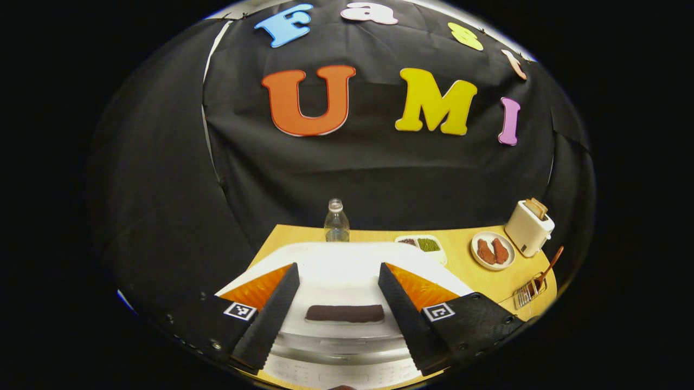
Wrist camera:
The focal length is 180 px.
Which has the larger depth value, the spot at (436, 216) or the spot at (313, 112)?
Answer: spot at (436, 216)
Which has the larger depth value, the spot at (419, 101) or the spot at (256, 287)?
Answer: spot at (419, 101)
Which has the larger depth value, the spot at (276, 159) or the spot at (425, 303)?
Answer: spot at (276, 159)
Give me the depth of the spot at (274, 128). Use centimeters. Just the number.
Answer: 54.6
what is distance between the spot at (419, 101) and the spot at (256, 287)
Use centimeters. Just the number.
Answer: 70.0
